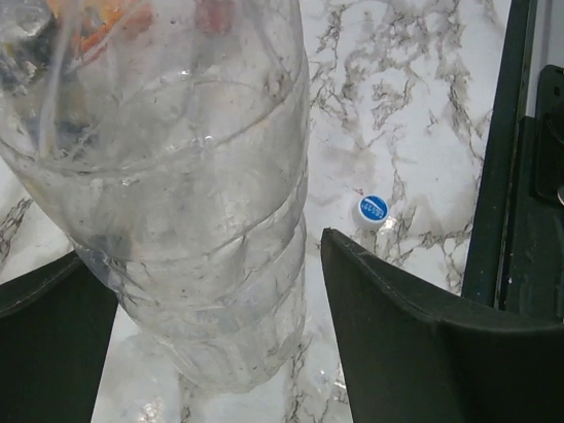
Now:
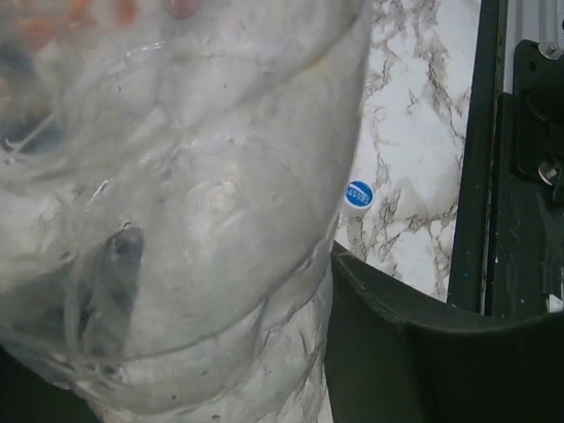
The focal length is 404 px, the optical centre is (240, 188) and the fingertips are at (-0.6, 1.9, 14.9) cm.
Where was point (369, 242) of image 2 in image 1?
[382, 255]
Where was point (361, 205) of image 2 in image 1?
[376, 219]
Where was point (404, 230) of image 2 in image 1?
[418, 245]
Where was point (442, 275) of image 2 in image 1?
[453, 291]
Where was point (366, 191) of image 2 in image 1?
[381, 206]
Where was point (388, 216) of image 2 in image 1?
[402, 231]
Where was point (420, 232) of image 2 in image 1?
[433, 248]
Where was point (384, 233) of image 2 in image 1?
[397, 247]
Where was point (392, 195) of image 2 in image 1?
[407, 211]
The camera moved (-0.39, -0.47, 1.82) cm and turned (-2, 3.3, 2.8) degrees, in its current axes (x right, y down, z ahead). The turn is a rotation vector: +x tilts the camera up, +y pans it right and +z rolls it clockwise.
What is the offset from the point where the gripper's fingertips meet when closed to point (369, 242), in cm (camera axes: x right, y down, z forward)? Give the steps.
In image 1: (382, 255)
Lens distortion: small
With the camera's turn undone = (382, 255) rotated by (2, -3.3, -2.8) degrees = (358, 233)
Shift in x = 358 − 369 = -11 px
Pixels from centre = 358 − 240 = 118 px
Depth = (focal length × move right − pixels from centre × move ahead) ÷ shift = (404 × (-0.39) − 118 × 1.82) ÷ (-11) = (-157.56 − 214.76) ÷ (-11) = -372.32 ÷ (-11) = 33.8 cm
Right of the camera = (x − centre x) × depth ÷ focal length = (369 − 240) × 33.8 ÷ 404 = 10.8 cm
Down from the camera = (y − centre y) × depth ÷ focal length = (242 − 188) × 33.8 ÷ 404 = 4.5 cm
From the fingertips = (right, down, depth) − fingertips = (10.8, 4.5, 33.8) − (-0.6, 1.9, 14.9) = (11.4, 2.6, 18.9) cm
Between the fingers? no
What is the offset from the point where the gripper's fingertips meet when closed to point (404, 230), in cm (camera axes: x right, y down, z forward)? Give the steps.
In image 1: (418, 245)
Lens distortion: small
With the camera's turn undone = (418, 245) rotated by (2, -3.3, -2.8) degrees = (392, 222)
Shift in x = 392 − 404 = -12 px
Pixels from centre = 392 − 240 = 152 px
Depth = (focal length × move right − pixels from centre × move ahead) ÷ shift = (404 × (-0.39) − 152 × 1.82) ÷ (-12) = (-157.56 − 276.64) ÷ (-12) = -434.2 ÷ (-12) = 36.2 cm
Right of the camera = (x − centre x) × depth ÷ focal length = (404 − 240) × 36.2 ÷ 404 = 14.7 cm
Down from the camera = (y − centre y) × depth ÷ focal length = (230 − 188) × 36.2 ÷ 404 = 3.8 cm
From the fingertips = (right, down, depth) − fingertips = (14.7, 3.8, 36.2) − (-0.6, 1.9, 14.9) = (15.3, 1.9, 21.3) cm
Between the fingers? no
